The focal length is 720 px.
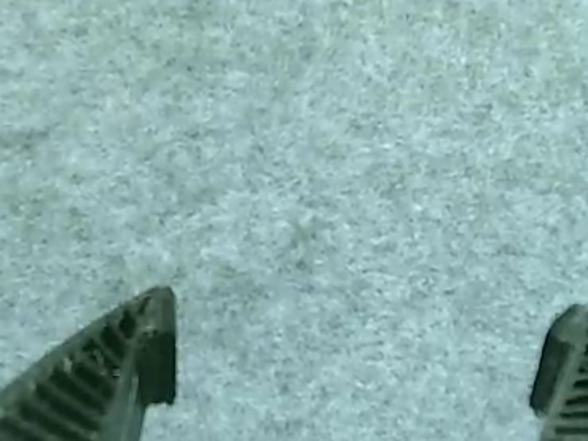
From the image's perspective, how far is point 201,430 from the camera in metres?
0.157

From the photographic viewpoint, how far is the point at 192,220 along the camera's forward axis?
0.536 feet

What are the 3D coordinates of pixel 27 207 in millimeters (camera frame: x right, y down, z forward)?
(-60, -3, 158)

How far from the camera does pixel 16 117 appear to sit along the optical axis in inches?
6.35

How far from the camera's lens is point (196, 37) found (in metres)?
0.175

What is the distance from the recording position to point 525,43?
0.628 ft

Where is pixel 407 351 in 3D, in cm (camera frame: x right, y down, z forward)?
(2.5, 2.9, 16.9)

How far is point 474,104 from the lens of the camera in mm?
184

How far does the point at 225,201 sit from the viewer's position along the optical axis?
0.543ft

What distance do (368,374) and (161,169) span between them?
66 mm

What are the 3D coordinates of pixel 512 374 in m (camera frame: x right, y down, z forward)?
(0.050, 0.036, 0.176)

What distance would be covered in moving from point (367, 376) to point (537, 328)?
1.75 inches

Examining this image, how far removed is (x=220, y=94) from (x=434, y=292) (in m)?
0.069

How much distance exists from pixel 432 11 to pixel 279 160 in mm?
59

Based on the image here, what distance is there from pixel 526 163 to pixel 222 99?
0.078 metres

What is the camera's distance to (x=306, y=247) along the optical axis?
168 millimetres

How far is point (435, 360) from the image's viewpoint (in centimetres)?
17.1
